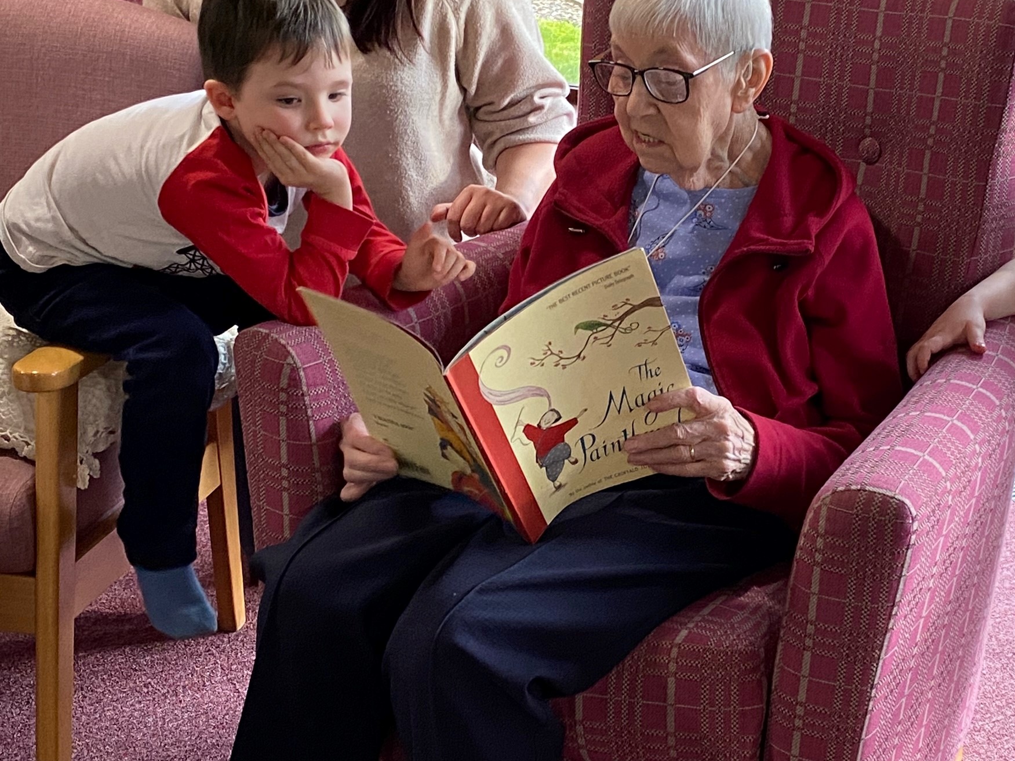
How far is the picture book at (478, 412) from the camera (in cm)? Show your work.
Opposite edges: (345, 383), (691, 383)
Actual size: about 31.0 cm
Size in pixels = 691 - 345 = 346 px
Focal length: about 2650 px
Distance = focal length * actual size / size in pixels = 2650 * 31.0 / 346 = 237.4 cm
